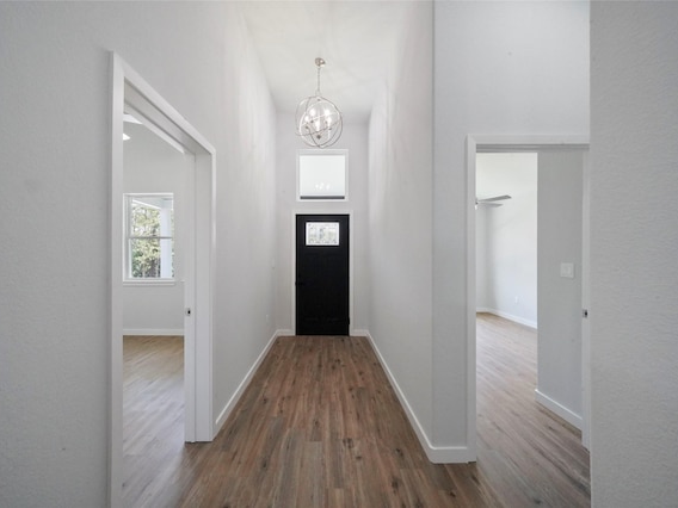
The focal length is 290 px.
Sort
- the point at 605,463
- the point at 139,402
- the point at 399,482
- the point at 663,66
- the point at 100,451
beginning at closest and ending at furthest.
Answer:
the point at 663,66
the point at 605,463
the point at 100,451
the point at 399,482
the point at 139,402

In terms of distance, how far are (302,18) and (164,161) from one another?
3510 millimetres

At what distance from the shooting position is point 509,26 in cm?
194

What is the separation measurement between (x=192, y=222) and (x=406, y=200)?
173 cm

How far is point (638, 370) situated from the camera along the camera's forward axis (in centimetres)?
67

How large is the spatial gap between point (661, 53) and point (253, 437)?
2.61m

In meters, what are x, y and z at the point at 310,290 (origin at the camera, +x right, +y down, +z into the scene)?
(-0.49, 0.62, 4.92)

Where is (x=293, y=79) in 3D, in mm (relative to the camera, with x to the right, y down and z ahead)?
(-614, -2284, 3779)

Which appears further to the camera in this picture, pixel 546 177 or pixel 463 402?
pixel 546 177

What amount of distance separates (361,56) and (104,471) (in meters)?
3.97

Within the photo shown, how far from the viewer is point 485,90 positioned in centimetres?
194

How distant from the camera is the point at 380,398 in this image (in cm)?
276

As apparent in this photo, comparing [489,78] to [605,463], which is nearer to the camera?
[605,463]

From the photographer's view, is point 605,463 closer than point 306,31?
Yes

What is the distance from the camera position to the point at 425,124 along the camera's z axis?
80.9 inches

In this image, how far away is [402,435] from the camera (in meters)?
2.18

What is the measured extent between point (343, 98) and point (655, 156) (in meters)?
4.13

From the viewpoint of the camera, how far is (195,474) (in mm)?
1714

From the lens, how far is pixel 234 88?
8.38 feet

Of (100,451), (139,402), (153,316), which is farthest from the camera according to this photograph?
(153,316)

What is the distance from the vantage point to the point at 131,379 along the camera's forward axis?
10.1 ft

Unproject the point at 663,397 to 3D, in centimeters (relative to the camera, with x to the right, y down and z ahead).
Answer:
(65, 29, 62)

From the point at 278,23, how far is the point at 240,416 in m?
3.62
